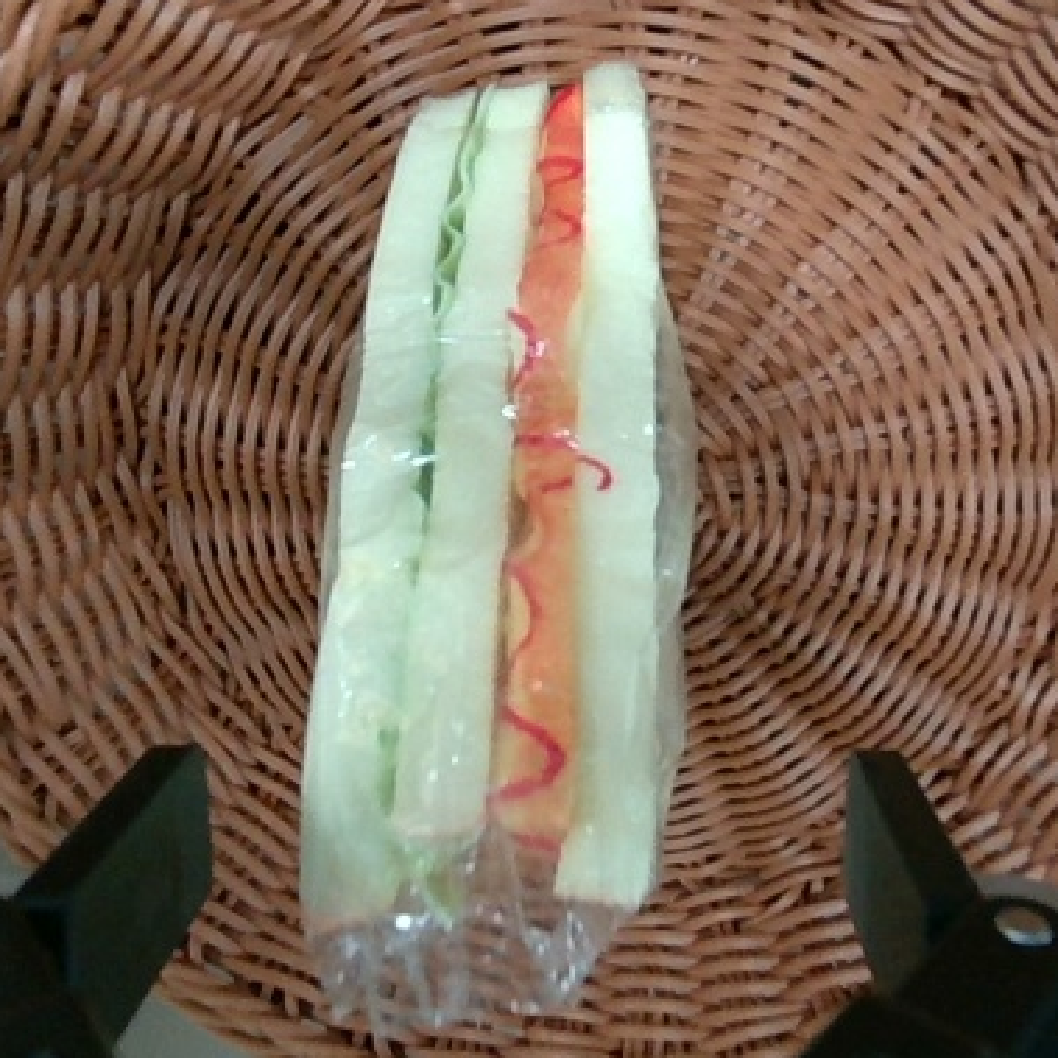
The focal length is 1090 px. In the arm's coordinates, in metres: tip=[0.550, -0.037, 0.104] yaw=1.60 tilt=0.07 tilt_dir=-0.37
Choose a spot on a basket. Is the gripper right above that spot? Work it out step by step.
Basket: at (1056, 294)
Going straight down, the gripper lands at: (535, 766)
Gap right in the picture: about 0.107 m
Gap up in the picture: about 0.060 m
Picture right, in the arm's axes = (cos(yaw), sin(yaw)) = (cos(1.60), sin(1.60)) = (-0.029, 1.000)
Picture up, in the arm's axes = (-sin(yaw), cos(yaw)) = (-1.000, -0.029)
Move = gap right * picture right + gap up * picture up = 0.107 * (-0.029, 1.000) + 0.060 * (-1.000, -0.029) = (-0.063, 0.105) m
Goal = tip + move = (0.550, -0.037) + (-0.063, 0.105) = (0.487, 0.068) m
Length of the move = sqrt((-0.063)^2 + 0.105^2) = 0.122 m
Lined up (within 0.02 m)? 0.122 >= 0.02, so no
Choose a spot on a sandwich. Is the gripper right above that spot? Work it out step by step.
Sandwich: at (512, 604)
Going straight down, the gripper lands at: (535, 766)
Gap right in the picture: about -0.002 m
Gap up in the picture: about 0.028 m
Picture right, in the arm's axes = (cos(yaw), sin(yaw)) = (cos(1.60), sin(1.60)) = (-0.029, 1.000)
Picture up, in the arm's axes = (-sin(yaw), cos(yaw)) = (-1.000, -0.029)
Move = gap right * picture right + gap up * picture up = -0.002 * (-0.029, 1.000) + 0.028 * (-1.000, -0.029) = (-0.028, -0.003) m
Goal = tip + move = (0.550, -0.037) + (-0.028, -0.003) = (0.522, -0.040) m
Length of the move = sqrt((-0.028)^2 + (-0.003)^2) = 0.028 m
Lined up (within 0.02 m)? 0.028 >= 0.02, so no
